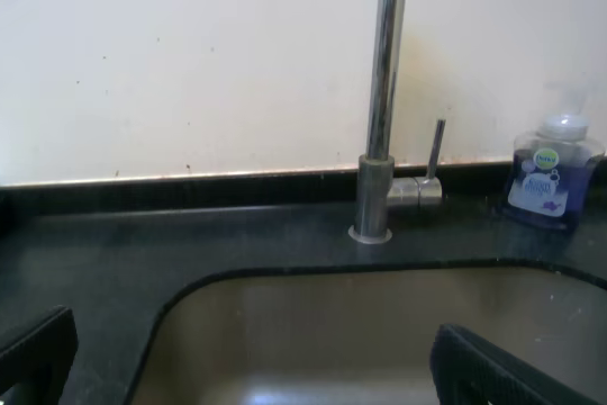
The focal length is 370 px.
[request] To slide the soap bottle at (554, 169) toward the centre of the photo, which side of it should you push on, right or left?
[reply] right
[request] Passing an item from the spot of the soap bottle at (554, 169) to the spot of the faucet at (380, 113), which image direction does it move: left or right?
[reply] left
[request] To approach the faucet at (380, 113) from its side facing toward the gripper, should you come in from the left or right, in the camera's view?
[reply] left
